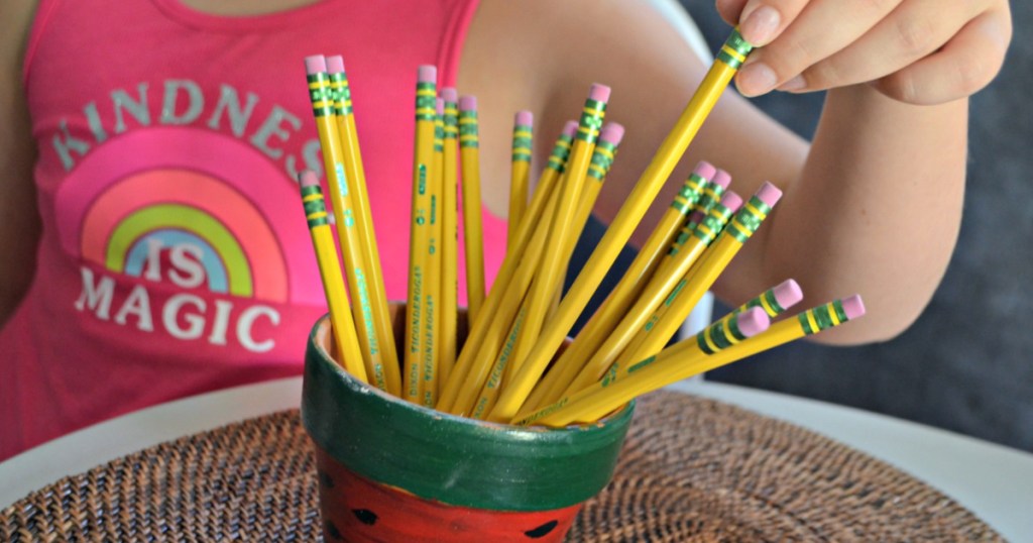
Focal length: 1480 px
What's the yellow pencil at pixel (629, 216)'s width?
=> roughly 0.6cm
